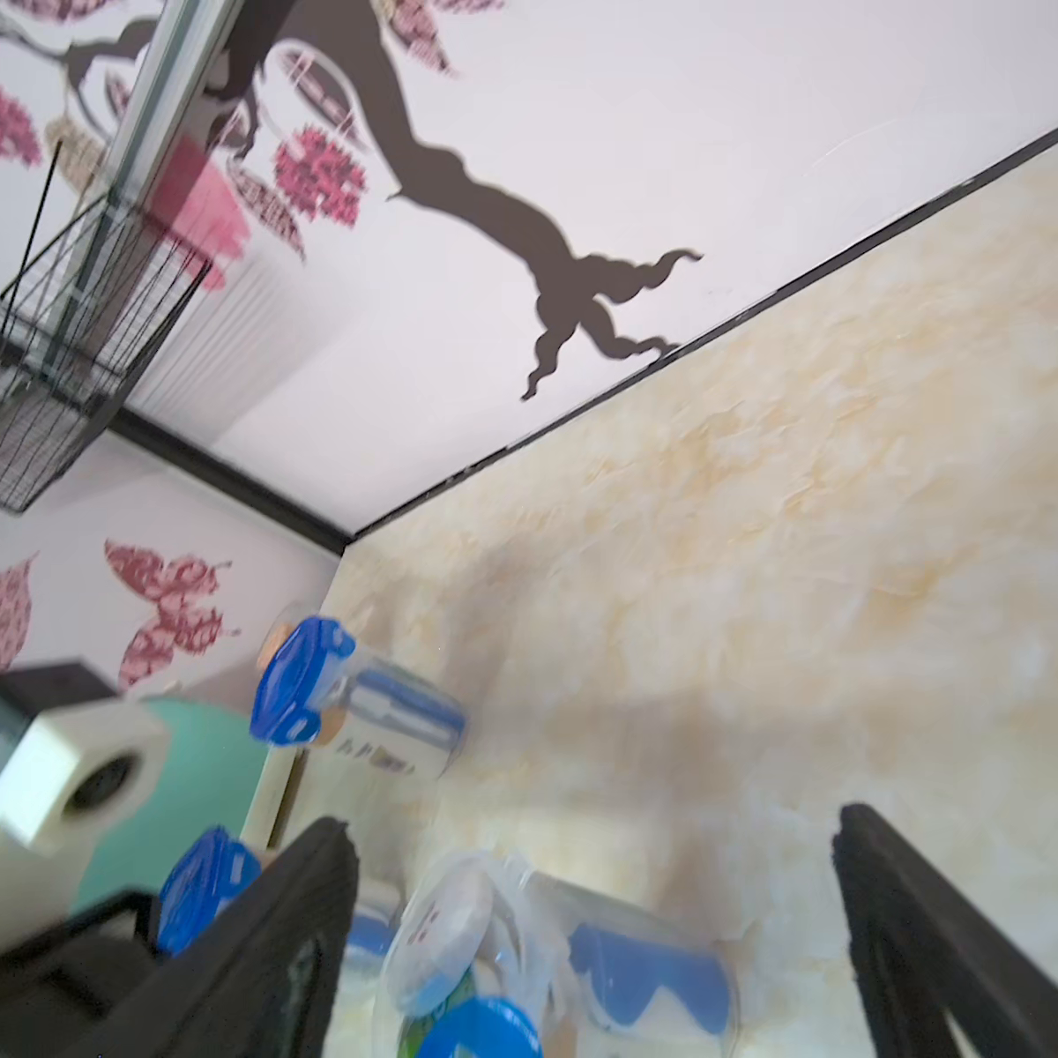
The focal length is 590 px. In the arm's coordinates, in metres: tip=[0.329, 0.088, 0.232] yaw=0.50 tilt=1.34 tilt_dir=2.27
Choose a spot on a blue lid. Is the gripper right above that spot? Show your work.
Blue lid: pixel (282, 718)
Where the gripper would land: (1001, 1032)
Gap right in the image ≈ -0.340 m
Gap up in the image ≈ 0.163 m
Image right, in the arm's axes = (cos(yaw), sin(yaw)) = (cos(0.50), sin(0.50)) = (0.878, 0.479)
Image up, in the arm's axes = (-sin(yaw), cos(yaw)) = (-0.479, 0.878)
Move = gap right * image right + gap up * image up = -0.340 * (0.878, 0.479) + 0.163 * (-0.479, 0.878) = (-0.377, -0.020) m
Goal = tip + move = (0.329, 0.088) + (-0.377, -0.020) = (-0.048, 0.068) m
Length of the move = sqrt((-0.377)^2 + (-0.020)^2) = 0.378 m
Lined up (within 0.02 m)? 0.378 >= 0.02, so no
